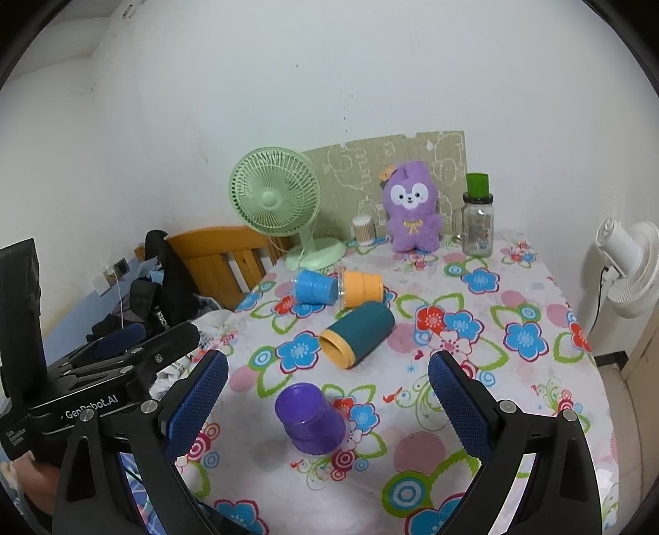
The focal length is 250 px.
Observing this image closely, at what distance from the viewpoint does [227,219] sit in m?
0.85

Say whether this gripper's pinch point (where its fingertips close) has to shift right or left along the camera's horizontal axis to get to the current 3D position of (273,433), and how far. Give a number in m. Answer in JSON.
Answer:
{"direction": "left", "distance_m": 0.072}

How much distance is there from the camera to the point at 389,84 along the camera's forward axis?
47.2cm

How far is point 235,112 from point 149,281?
74.0 cm

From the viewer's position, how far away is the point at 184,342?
0.14 meters

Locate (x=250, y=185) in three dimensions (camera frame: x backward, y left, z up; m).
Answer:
(-0.511, 0.170, 0.211)

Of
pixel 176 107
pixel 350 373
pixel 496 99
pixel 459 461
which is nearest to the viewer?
pixel 459 461

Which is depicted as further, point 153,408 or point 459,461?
point 459,461

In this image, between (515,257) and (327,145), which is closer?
(515,257)

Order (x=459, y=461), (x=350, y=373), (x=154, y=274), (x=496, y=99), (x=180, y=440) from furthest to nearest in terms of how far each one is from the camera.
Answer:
1. (x=154, y=274)
2. (x=496, y=99)
3. (x=350, y=373)
4. (x=459, y=461)
5. (x=180, y=440)

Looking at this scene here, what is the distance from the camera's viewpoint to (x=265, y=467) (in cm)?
24.3

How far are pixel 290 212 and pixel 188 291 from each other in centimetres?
73.0

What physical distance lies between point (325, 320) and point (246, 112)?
64.3 cm

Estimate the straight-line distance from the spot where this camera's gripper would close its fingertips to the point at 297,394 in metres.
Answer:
0.14

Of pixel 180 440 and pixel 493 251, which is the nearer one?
pixel 180 440

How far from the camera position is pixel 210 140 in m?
0.69

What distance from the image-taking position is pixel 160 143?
2.424 ft

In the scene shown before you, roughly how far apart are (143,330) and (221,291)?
89.1 centimetres

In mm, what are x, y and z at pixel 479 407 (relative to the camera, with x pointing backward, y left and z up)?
(-66, -51, -42)

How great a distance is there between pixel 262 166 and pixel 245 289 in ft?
2.08

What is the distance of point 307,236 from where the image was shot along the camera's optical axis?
2.187ft

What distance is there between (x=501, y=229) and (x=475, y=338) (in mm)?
433

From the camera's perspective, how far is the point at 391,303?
46.0cm

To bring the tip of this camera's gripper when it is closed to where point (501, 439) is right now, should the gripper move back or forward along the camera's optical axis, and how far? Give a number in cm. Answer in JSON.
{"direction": "back", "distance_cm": 8.0}

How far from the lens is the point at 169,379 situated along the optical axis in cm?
51.5

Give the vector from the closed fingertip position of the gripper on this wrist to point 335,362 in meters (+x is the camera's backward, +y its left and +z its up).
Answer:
(-0.242, -0.011, -0.086)

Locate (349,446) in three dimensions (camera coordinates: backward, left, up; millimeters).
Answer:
(-252, -26, -194)
